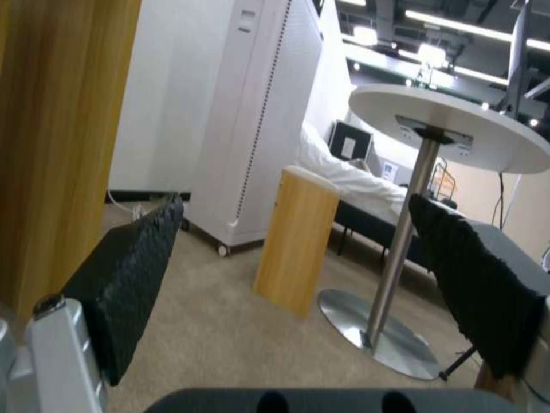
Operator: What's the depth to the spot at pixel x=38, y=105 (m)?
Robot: about 0.539 m
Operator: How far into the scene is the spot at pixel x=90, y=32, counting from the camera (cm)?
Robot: about 48.8 cm
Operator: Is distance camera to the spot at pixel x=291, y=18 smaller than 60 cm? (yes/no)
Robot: no
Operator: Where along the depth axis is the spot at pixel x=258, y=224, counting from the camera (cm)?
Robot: about 147.0 cm
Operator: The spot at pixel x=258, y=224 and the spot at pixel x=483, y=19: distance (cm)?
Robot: about 539.8 cm
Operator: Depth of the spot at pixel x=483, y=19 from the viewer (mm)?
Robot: about 4668 mm
